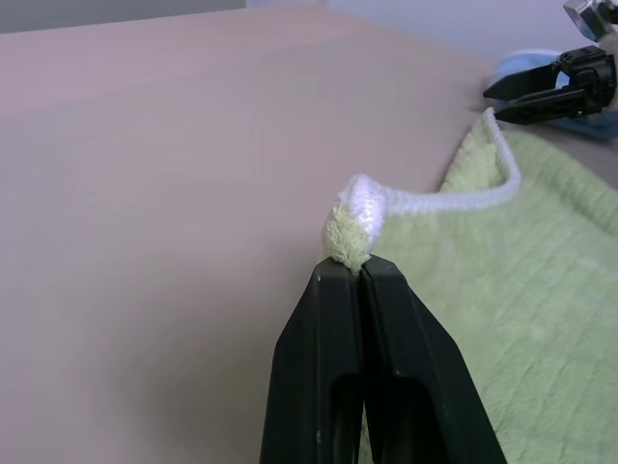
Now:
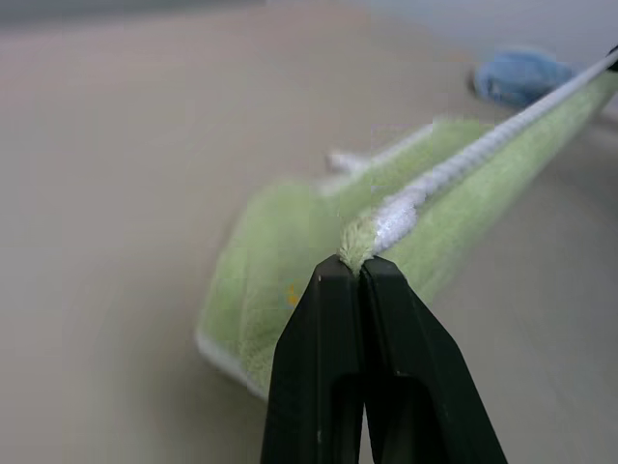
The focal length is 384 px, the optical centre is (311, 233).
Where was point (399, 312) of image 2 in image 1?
on the gripper
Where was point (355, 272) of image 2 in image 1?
on the gripper
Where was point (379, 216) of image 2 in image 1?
moved
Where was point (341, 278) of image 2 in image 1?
on the gripper
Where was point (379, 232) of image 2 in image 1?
moved
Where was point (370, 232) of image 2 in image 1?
moved
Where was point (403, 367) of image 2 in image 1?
on the gripper
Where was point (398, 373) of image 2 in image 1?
on the gripper
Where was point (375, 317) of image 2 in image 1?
on the gripper
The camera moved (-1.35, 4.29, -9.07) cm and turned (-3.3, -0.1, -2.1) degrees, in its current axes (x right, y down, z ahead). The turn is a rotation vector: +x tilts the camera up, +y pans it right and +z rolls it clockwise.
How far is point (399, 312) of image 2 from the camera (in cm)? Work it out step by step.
In image 1: it moves with the camera, so can't triangulate
Depth ≈ 6.9 cm
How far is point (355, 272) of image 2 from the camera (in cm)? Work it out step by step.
In image 1: it moves with the camera, so can't triangulate
Depth ≈ 8.4 cm
